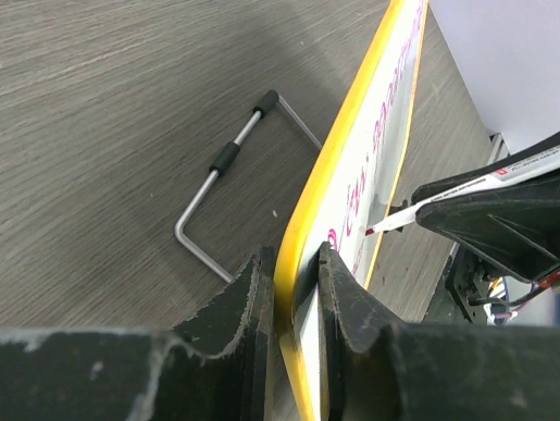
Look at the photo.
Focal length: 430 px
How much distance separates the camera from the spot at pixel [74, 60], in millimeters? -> It's about 236 mm away.
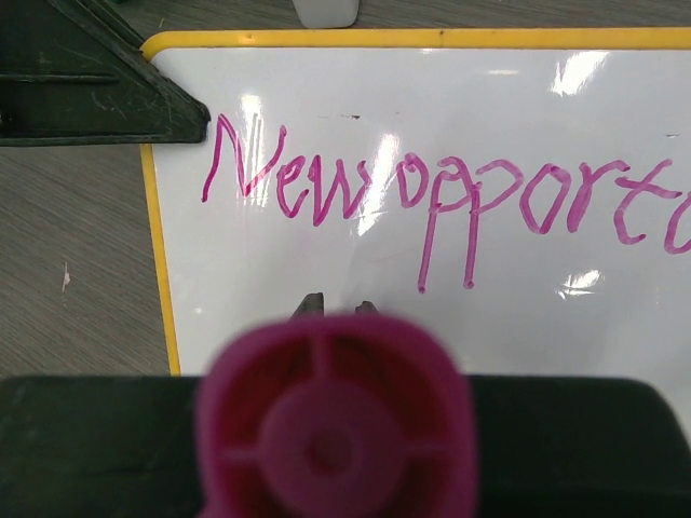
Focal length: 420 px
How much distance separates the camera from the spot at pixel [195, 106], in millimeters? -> It's about 167 mm away.
